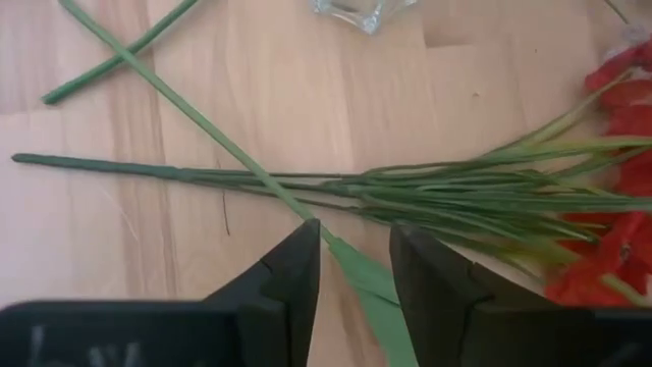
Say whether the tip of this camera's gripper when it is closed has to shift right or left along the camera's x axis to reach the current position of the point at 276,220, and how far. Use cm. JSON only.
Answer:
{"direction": "left", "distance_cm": 3.4}

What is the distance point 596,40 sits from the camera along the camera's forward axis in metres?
0.177

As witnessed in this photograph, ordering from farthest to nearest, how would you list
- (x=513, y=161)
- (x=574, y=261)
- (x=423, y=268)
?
(x=513, y=161)
(x=574, y=261)
(x=423, y=268)

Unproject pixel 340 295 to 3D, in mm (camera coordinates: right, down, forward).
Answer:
(7, 55, 159)

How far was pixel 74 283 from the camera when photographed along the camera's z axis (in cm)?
15.3

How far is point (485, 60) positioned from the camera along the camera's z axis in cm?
17.2

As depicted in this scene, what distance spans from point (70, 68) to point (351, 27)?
14.0 cm

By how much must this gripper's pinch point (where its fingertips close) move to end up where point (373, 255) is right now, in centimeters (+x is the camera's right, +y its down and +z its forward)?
(1.3, 1.8, 5.2)

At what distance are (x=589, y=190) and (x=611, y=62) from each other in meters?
0.080

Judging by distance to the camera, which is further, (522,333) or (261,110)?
(261,110)

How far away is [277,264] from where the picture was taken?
7.3 centimetres

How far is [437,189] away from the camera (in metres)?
0.154

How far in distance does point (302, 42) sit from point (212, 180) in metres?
0.082

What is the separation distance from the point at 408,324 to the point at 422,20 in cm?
15.0

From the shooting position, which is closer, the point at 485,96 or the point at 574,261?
the point at 574,261

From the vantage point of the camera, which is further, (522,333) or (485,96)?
(485,96)

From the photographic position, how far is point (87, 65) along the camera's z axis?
0.526 ft

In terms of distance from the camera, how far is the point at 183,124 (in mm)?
161

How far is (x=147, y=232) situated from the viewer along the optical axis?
15.6cm

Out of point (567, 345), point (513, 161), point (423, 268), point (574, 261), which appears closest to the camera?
point (567, 345)

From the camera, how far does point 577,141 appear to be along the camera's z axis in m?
0.169

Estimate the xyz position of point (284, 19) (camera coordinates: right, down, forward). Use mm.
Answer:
(-21, -81, 167)

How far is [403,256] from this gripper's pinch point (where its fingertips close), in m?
0.022

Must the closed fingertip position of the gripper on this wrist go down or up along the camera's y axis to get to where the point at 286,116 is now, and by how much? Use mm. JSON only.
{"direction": "up", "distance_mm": 50}

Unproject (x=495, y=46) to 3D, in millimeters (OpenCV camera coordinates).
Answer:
(90, -71, 173)

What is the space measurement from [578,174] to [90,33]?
0.249 meters

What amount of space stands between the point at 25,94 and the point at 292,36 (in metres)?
0.132
